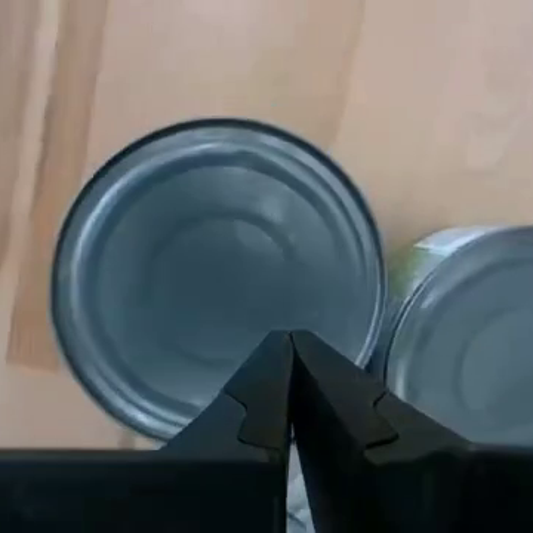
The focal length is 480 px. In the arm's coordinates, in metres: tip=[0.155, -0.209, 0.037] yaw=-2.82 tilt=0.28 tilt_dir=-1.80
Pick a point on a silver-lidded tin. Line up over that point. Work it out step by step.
Silver-lidded tin: pixel (219, 267)
Where the gripper would land: (259, 312)
Error right in the image ≈ -0.015 m
Error up in the image ≈ 0.018 m
Image right, in the arm's axes = (cos(yaw), sin(yaw)) = (cos(-2.82), sin(-2.82)) = (-0.949, -0.316)
Image up, in the arm's axes = (-sin(yaw), cos(yaw)) = (0.316, -0.949)
Move = error right × image right + error up × image up = -0.015 × (-0.949, -0.316) + 0.018 × (0.316, -0.949) = (0.020, -0.012) m
Goal = tip + move = (0.155, -0.209) + (0.020, -0.012) = (0.175, -0.221) m
Distance to move = √(0.020² + (-0.012)²) = 0.023 m
Already lined up (within 0.02 m)? 0.023 ≥ 0.02, so no
